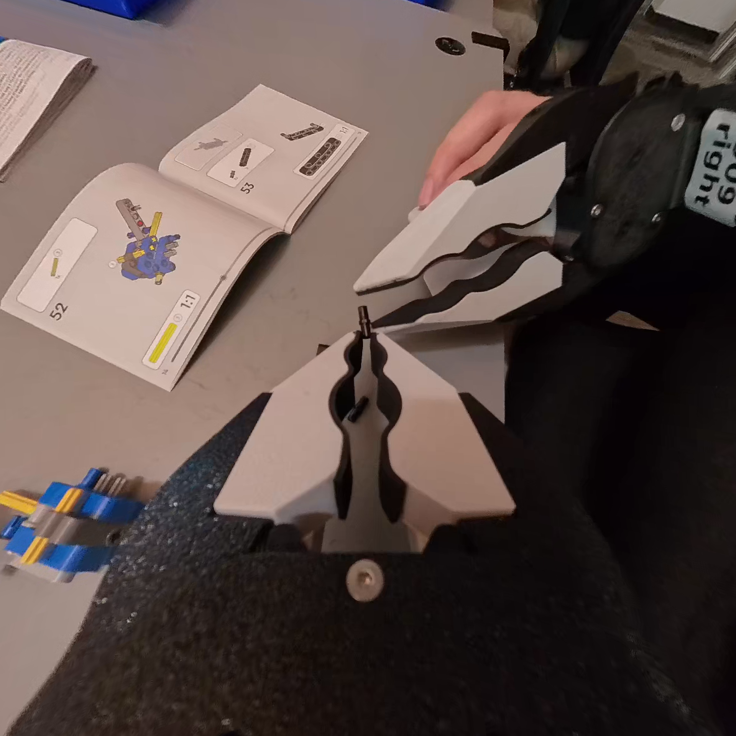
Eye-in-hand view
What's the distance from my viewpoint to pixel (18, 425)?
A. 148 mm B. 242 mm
A

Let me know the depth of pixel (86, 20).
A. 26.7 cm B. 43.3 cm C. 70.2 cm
A

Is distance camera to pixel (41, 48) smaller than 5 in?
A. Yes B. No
B

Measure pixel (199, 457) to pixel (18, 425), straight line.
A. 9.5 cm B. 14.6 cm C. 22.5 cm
B

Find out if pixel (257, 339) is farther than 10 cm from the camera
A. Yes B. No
A

